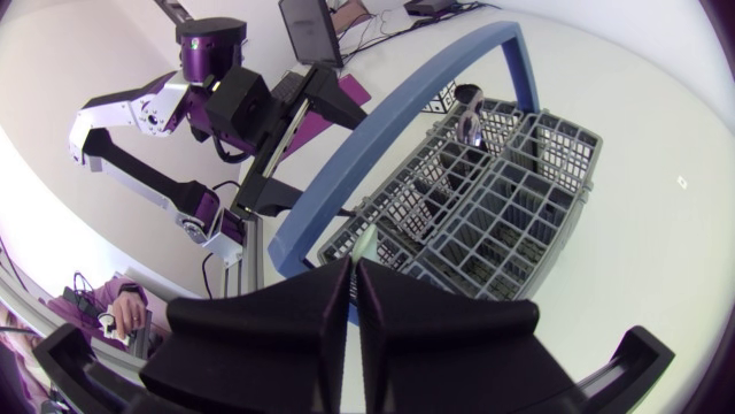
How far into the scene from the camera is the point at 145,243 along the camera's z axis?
3.384 ft

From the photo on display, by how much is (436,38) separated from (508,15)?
243 millimetres

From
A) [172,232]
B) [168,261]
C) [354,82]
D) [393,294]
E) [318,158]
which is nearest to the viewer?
[393,294]

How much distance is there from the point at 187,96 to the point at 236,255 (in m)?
0.30

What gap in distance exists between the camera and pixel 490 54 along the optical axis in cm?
46.0

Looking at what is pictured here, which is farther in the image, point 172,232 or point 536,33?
point 172,232

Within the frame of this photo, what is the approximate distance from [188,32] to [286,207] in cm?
17.9

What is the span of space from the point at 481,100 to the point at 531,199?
0.10 metres

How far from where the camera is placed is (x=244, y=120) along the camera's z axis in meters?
0.18

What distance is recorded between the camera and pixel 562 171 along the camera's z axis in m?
0.14

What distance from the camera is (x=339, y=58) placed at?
800 mm

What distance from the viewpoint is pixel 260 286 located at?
0.39 metres

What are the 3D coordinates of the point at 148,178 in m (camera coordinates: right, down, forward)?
(-0.334, -0.024, 0.321)

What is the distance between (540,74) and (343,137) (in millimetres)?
423

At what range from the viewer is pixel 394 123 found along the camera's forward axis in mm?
107

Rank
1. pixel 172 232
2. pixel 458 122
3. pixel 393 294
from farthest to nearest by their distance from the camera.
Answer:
pixel 172 232 > pixel 458 122 > pixel 393 294

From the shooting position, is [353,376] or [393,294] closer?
[393,294]

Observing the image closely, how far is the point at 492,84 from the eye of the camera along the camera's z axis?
1.327ft

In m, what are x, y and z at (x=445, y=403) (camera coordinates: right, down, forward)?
(0.013, 0.030, 0.027)

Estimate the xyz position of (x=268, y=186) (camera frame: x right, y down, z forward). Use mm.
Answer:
(-71, -5, 200)

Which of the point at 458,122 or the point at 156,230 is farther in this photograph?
the point at 156,230

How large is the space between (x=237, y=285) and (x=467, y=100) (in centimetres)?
41.5

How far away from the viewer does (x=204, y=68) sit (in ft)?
0.59
